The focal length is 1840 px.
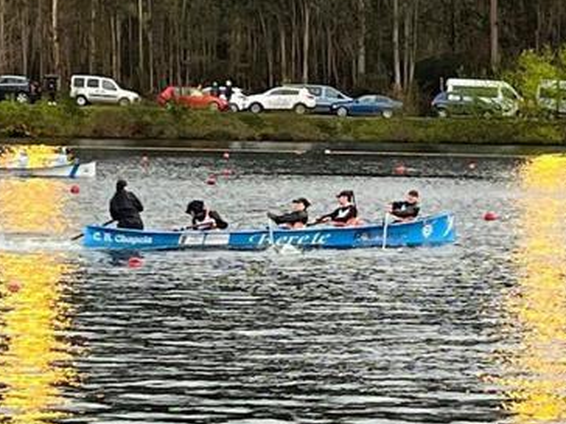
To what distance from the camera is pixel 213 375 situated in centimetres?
3093

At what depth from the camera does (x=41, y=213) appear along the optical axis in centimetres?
6414

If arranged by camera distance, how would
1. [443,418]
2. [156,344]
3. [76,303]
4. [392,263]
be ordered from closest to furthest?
[443,418], [156,344], [76,303], [392,263]

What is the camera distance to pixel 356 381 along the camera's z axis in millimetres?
30402

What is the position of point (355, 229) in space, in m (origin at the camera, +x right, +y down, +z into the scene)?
(2.00, 0.47, 50.86)

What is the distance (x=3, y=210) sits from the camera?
65.4 meters

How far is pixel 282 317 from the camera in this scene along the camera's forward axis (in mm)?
38292

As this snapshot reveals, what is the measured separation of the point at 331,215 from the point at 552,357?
18.7 m

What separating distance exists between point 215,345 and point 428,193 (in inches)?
1722

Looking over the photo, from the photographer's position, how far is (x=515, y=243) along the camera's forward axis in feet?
186

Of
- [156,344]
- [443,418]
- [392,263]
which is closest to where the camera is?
[443,418]

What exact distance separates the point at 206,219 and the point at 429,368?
759 inches

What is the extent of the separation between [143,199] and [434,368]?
39.7 m

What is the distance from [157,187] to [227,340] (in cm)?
4251

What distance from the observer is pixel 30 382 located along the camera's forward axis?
2993 cm

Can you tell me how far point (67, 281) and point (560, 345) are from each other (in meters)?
14.1

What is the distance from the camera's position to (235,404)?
1109 inches

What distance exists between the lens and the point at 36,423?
26504 millimetres

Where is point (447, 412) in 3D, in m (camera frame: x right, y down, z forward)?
(2.48, 3.03, 27.74)

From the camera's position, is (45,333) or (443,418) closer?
(443,418)

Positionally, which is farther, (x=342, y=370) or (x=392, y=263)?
(x=392, y=263)

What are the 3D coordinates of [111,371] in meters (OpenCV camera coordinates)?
(-2.90, 2.70, 31.11)

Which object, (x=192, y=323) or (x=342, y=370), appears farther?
(x=192, y=323)
